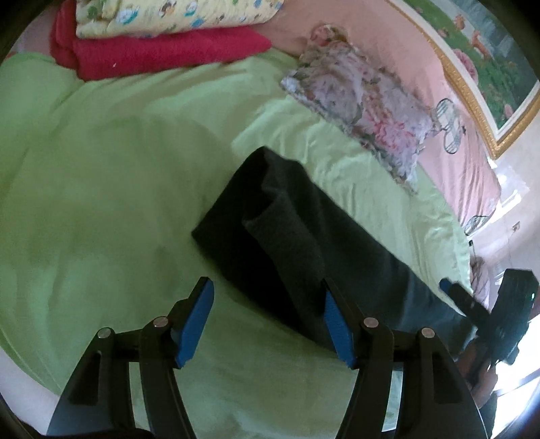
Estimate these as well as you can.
- point <229, 324> camera distance (mm): 127
- floral cushion (x, y): <365, 111>
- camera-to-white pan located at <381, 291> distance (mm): Not in view
- distance from camera to the green bedsheet located at <118, 169> (mm): 131
